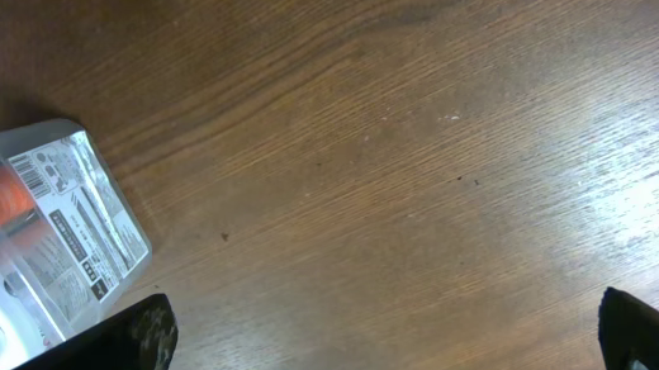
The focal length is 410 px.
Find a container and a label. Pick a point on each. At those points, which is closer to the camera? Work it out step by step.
Container: at (61, 251), depth: about 20.6 cm
Label: at (58, 169), depth: about 23.0 cm
Depths: 20.6 < 23.0
Closer: container
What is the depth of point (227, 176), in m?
0.27
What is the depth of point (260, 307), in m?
0.31
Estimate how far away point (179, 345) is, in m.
0.33
